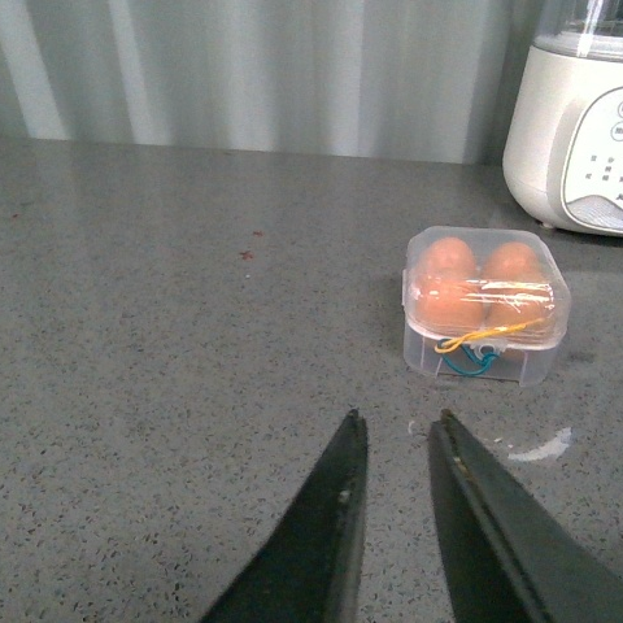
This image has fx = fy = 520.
Determine the axial distance between the fingertips and the egg at x=447, y=304. Answer in inches. Answer in JSON.
Answer:
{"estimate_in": 7.6}
Would you say the egg at x=447, y=304 is left or right of the gripper? Answer in JSON.
Answer:
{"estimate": "right"}
